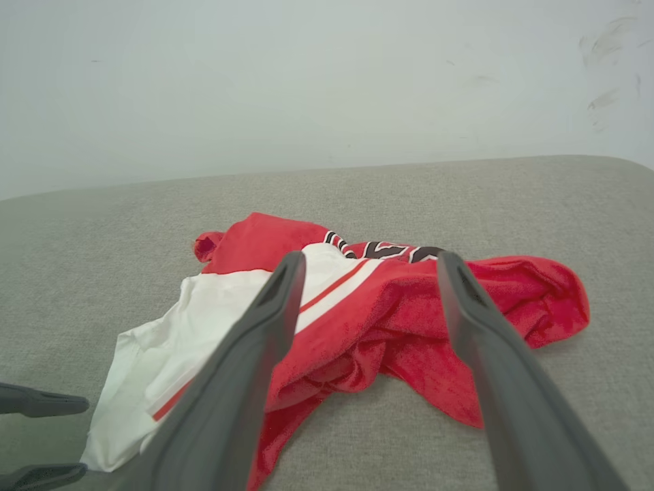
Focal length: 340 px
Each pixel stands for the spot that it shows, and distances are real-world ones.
- pixel <110, 144> → pixel <470, 241> length: 718 mm
- farthest of pixel <154, 361> and pixel <456, 399>: pixel <154, 361>
- pixel <5, 239> distance from lens: 462 mm
- pixel <575, 35> depth estimate: 454 mm
- pixel <110, 144> range from camera: 703 mm
- depth to pixel <96, 35>: 578 mm
- pixel <470, 241> camera distance: 299 mm
